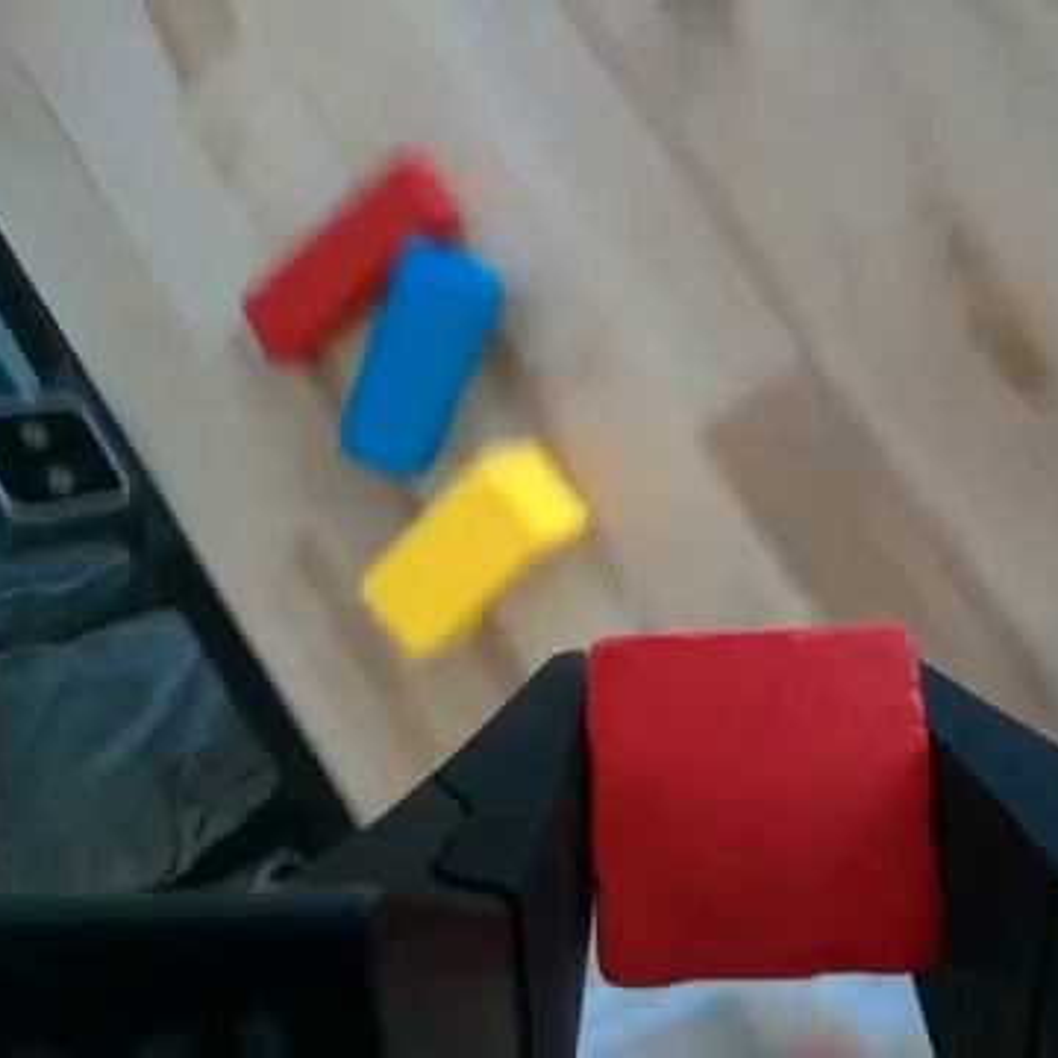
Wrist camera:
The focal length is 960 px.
If pixel rows were numbered from the bottom of the photo upward, which of the red bar seen at 351,251 or the yellow bar seen at 468,551 would sit on a higher-numbered row?
the red bar
Is it true or false that the red bar seen at 351,251 lies on the side of the red block seen at 756,794 opposite the left?
false
To drag the red bar seen at 351,251 toward the middle of the image, which side of it do you hold, right or left?
right
Assuming grippers parked at each side edge of the image and the closer one picks things up, will the right gripper pick up the small grey box seen at 45,465?
no
When pixel columns are numbered from the right, which object has the smaller column index, the red block seen at 756,794 or the blue bar seen at 418,357?
the red block
